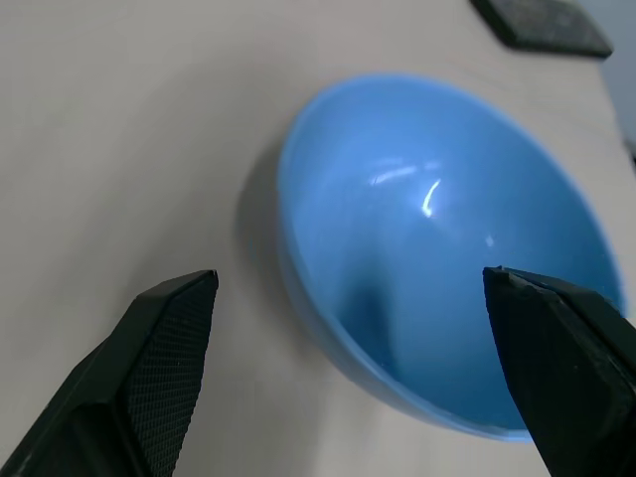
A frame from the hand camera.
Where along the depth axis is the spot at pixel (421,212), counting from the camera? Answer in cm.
19.5

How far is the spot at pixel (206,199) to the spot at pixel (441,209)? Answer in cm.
11.5

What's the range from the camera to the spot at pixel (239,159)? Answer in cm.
18.7

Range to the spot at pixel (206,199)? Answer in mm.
171

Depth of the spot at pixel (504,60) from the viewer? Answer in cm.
36.8

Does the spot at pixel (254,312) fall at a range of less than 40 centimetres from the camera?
yep

